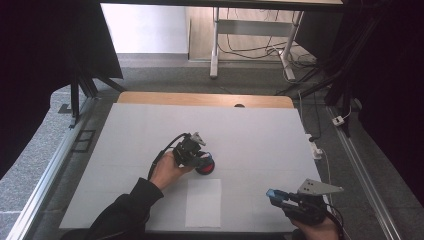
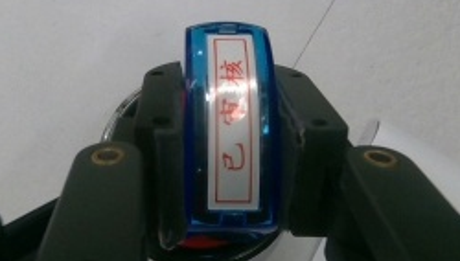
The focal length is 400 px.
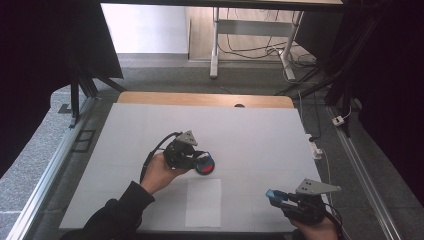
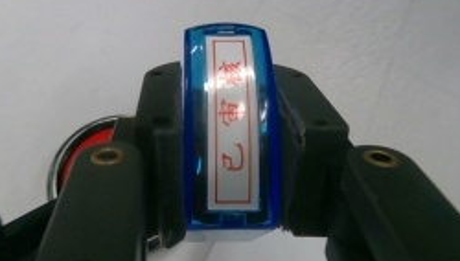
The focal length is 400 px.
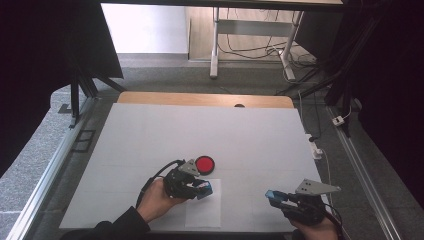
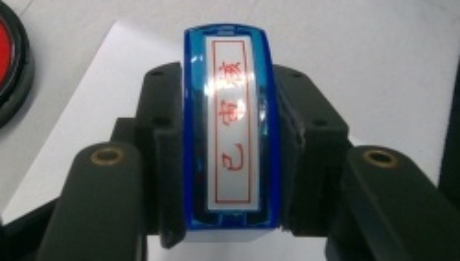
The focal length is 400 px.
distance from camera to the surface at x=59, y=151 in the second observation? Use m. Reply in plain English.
Looks like 0.140 m.
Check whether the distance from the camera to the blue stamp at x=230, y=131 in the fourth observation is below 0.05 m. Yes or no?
no
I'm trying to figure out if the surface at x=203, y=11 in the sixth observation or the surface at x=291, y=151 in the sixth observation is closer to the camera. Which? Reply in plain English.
Closer: the surface at x=291, y=151 in the sixth observation
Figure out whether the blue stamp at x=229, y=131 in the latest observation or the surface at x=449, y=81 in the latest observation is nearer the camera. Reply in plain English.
The nearer one is the blue stamp at x=229, y=131 in the latest observation.
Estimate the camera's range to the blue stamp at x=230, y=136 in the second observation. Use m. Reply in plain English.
0.098 m.
